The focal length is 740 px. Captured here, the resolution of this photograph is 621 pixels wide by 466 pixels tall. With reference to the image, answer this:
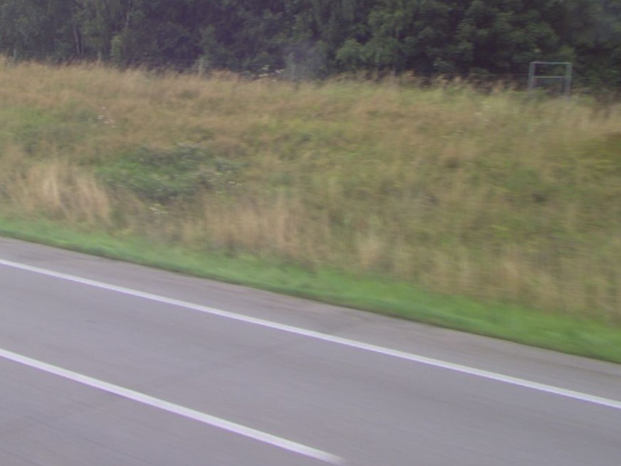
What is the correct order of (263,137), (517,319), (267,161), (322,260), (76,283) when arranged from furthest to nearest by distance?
(263,137) → (267,161) → (322,260) → (517,319) → (76,283)

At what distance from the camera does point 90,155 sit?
20626mm

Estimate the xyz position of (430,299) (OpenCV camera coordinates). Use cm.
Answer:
(180, 98, 1215)

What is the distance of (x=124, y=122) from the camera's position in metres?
23.2

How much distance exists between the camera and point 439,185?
714 inches

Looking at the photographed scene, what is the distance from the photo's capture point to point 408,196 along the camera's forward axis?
701 inches

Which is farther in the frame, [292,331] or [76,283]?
[76,283]

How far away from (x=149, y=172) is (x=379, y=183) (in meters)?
6.13

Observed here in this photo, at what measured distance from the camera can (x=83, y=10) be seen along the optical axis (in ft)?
128

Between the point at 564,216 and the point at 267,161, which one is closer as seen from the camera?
the point at 564,216

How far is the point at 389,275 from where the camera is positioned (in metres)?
15.0

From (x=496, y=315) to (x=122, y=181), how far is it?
35.6ft

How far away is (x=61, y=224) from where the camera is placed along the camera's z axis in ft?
58.1

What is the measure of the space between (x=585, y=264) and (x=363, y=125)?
789 cm

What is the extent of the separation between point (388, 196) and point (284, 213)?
2.76m

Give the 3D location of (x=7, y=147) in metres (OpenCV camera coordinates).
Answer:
(-9.40, -2.52, 21.69)

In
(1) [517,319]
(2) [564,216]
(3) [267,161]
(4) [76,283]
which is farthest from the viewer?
(3) [267,161]

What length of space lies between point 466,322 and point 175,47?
113 ft

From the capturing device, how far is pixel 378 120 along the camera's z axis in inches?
881

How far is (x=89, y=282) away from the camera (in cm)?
1001

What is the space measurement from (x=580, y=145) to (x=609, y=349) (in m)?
10.5

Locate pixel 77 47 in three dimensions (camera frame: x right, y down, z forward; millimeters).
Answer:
(-14075, -10855, 42680)

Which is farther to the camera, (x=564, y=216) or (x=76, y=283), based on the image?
(x=564, y=216)
